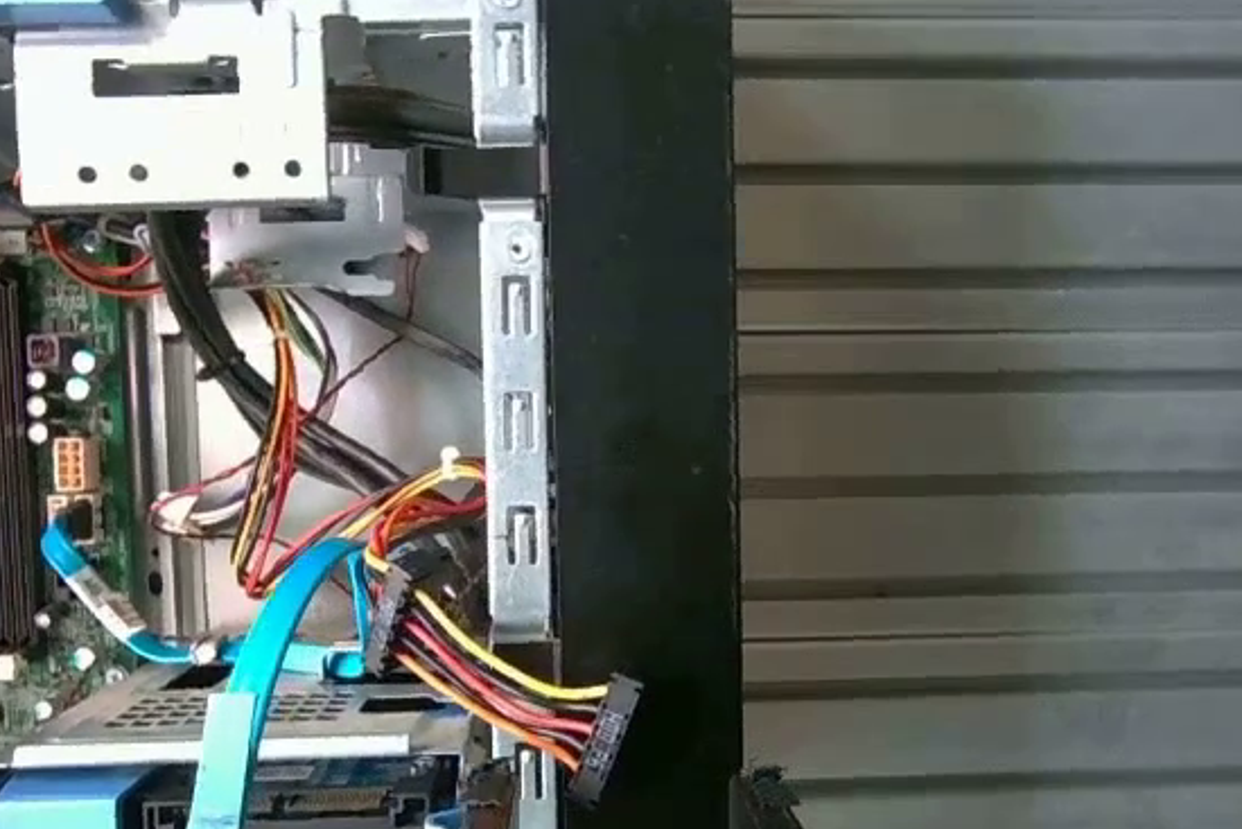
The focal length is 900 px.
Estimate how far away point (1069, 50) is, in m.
0.339
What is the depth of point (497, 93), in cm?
16.9
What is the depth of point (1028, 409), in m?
0.347
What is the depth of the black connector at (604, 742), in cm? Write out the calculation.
True size ≈ 2.4 cm
Opposite edges: (580, 804), (630, 678)
Apparent size = sqrt((630 - 580)^2 + (804 - 678)^2) = 136 px
Depth = focal length * true size / apparent size = 900 * 2.4 / 136 = 15.9 cm
